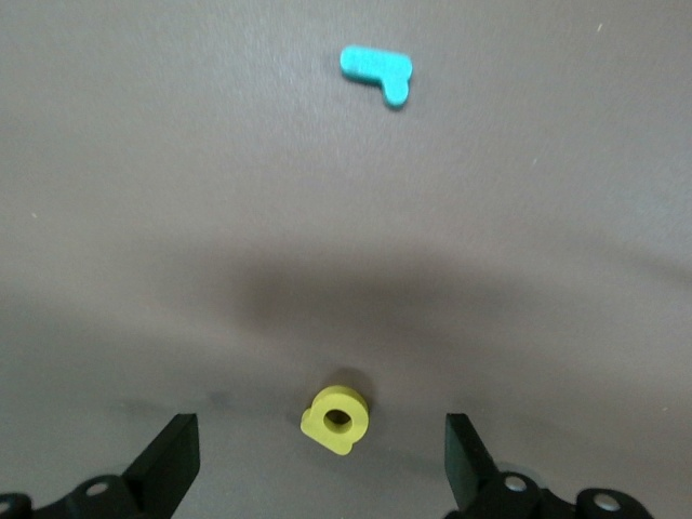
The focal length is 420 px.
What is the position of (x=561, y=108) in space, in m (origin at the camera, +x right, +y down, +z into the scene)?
(0.079, -0.058, 0.154)

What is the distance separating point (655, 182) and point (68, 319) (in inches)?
9.36

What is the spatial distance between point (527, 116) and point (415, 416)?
0.13 meters

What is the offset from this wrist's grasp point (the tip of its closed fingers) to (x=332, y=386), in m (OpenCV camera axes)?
(0.003, -0.011, 0.010)

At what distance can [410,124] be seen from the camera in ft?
0.51

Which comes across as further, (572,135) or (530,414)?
(530,414)

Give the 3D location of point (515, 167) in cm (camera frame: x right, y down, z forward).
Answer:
(6.3, -3.7, 15.8)

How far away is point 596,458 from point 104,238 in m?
0.23

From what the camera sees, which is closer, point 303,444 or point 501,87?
point 501,87

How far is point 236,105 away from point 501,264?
0.12 meters

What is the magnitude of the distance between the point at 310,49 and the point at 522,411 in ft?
0.55

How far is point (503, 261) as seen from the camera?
0.17 m

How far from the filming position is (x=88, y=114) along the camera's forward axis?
0.15m

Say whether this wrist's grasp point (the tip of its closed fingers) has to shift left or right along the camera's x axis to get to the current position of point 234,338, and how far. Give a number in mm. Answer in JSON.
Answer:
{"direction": "left", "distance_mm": 37}

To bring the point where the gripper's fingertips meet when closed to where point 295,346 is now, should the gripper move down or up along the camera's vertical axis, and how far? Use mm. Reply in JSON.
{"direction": "up", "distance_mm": 29}

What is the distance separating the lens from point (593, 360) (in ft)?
0.57

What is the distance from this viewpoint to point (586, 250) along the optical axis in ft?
0.54

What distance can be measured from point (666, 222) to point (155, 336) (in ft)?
0.69

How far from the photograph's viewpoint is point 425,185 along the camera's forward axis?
0.523ft

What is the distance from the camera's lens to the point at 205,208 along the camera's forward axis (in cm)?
16.0

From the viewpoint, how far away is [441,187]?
0.16 meters

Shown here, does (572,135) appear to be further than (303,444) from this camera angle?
No

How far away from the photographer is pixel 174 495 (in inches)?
5.08

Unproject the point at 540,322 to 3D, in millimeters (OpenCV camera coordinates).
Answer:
(78, 24, 171)

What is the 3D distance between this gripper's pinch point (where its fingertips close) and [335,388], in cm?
1.4
